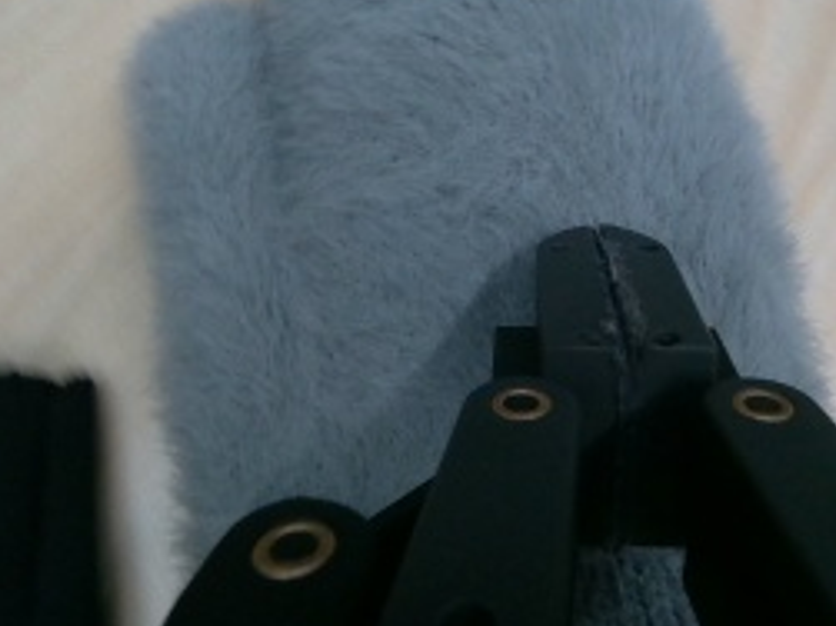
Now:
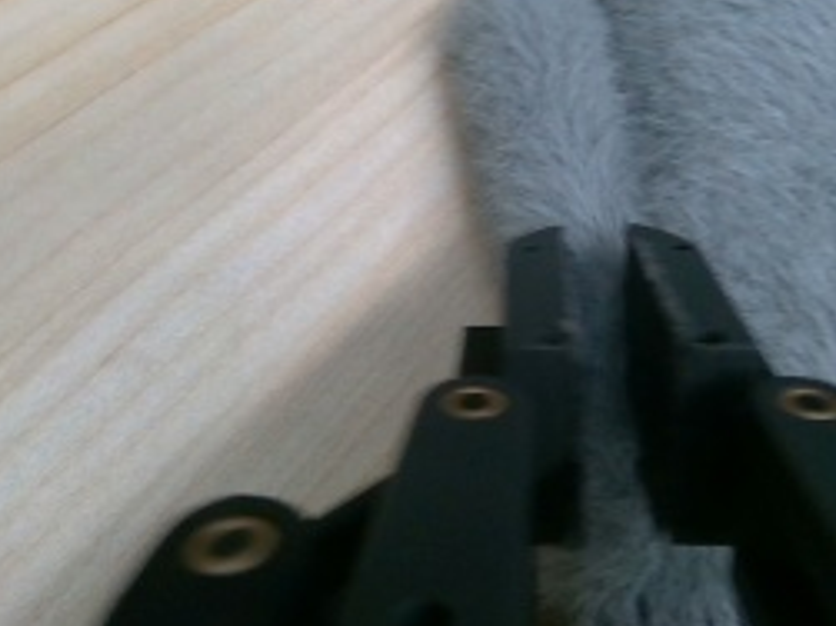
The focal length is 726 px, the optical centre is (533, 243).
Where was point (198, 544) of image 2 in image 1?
on the gripper
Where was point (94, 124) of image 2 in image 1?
out of view
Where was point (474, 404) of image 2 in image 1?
on the gripper
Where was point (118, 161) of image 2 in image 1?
out of view
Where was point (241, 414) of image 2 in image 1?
out of view
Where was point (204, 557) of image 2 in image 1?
on the gripper
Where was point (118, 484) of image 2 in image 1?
out of view
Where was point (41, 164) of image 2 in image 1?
out of view
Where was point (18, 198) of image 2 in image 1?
out of view
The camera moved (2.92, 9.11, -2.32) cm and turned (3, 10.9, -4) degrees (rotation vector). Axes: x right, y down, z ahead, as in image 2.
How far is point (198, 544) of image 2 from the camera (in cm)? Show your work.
Match in image 1: it moves with the camera, so can't triangulate
Depth: about 5.7 cm
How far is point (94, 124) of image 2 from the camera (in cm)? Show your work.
Match in image 1: out of view, so can't triangulate
Depth: about 11.8 cm
